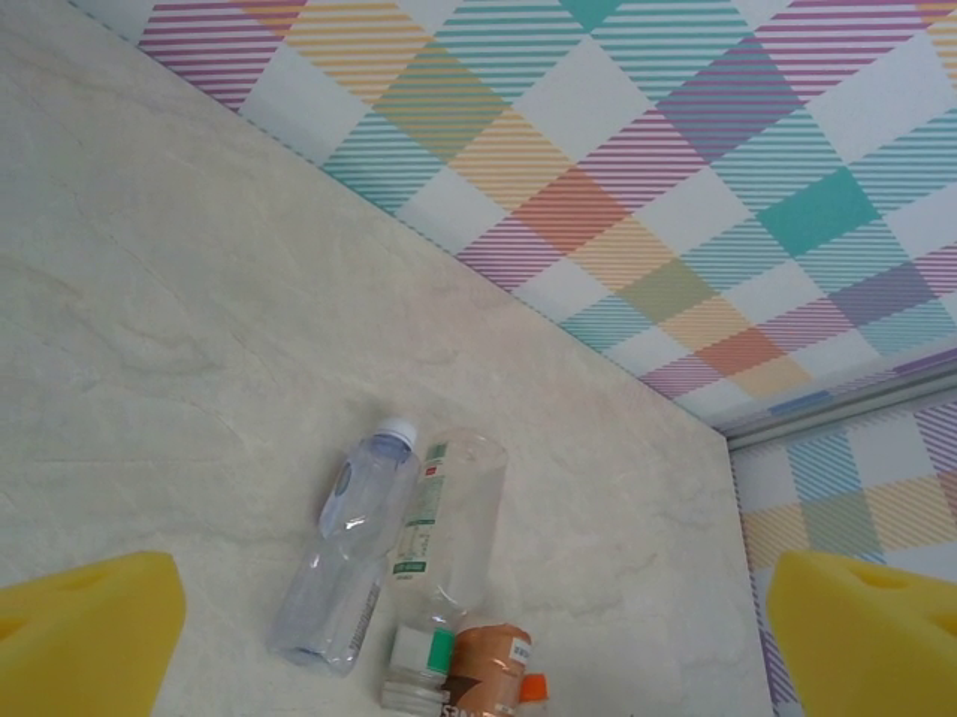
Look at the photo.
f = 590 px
gripper-frame in-plane gripper move to the brown bottle located at 489,657 (inches; use signs: + is right and down): 0.5, 11.7
remaining stroke from the fingertips to the brown bottle located at 489,657 (inches): 8.3
